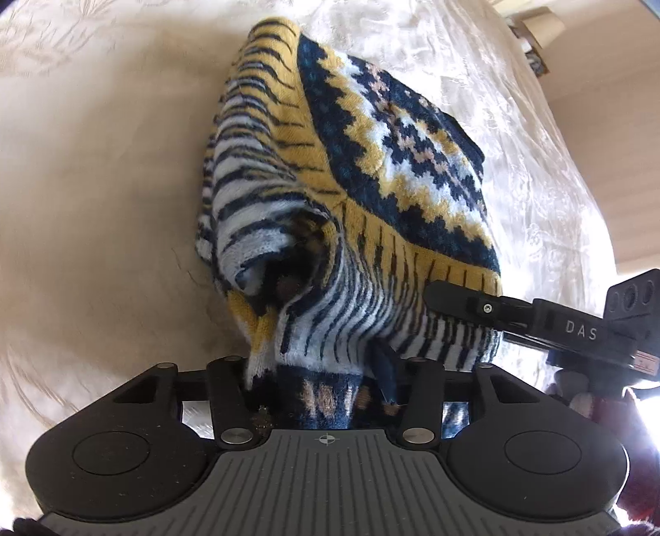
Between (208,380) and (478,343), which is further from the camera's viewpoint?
(478,343)

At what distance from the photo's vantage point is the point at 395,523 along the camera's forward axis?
0.037m

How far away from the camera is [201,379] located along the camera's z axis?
0.087 metres

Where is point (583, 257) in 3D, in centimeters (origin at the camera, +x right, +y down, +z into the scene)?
(43.2, -3.1, 38.1)

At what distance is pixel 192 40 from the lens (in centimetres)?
12.2

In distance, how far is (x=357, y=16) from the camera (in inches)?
8.53

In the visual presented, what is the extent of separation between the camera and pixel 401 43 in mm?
252

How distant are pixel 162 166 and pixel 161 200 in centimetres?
1.6

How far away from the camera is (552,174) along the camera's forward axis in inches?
15.42

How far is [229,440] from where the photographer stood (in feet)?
0.193

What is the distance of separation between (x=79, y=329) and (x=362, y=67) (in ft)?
0.658

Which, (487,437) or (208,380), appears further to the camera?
(208,380)

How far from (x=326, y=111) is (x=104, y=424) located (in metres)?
0.147

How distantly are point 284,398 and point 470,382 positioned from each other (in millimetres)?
61

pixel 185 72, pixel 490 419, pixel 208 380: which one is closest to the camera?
pixel 490 419

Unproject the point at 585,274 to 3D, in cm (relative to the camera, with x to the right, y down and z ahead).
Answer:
(43.4, -0.2, 37.9)

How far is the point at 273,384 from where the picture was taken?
3.69 inches

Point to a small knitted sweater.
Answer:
[392,136]
